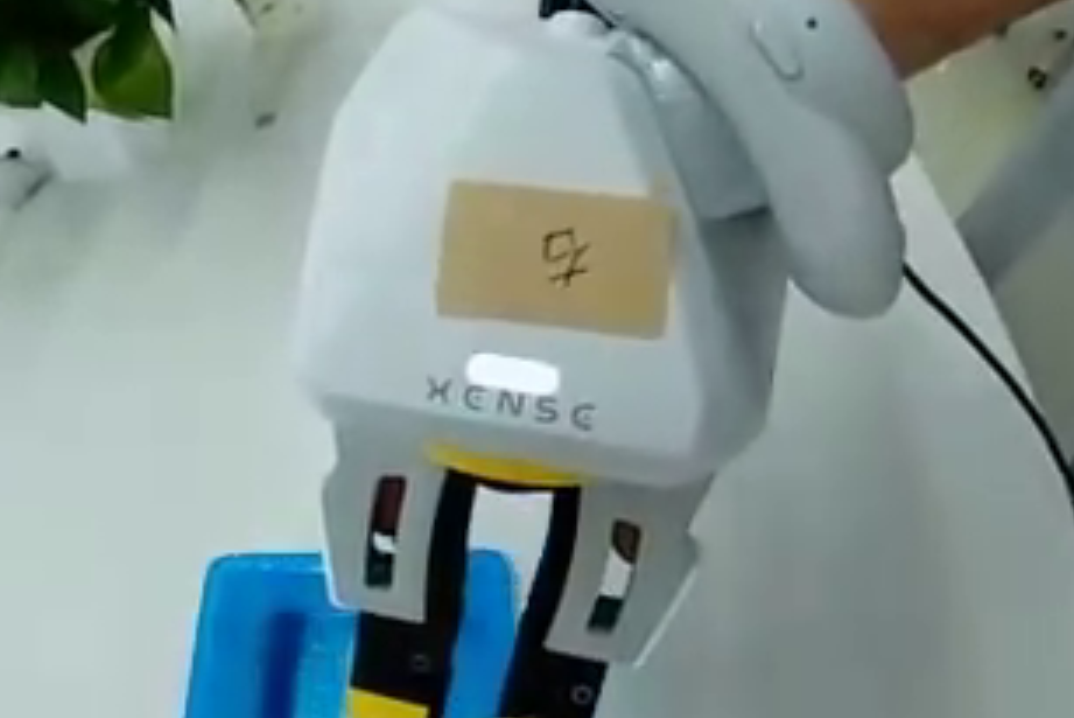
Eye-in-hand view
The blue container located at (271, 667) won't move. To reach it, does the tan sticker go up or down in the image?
down
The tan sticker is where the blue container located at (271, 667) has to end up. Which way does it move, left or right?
right
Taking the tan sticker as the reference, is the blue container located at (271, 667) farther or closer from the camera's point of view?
farther
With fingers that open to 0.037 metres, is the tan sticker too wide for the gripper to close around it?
No
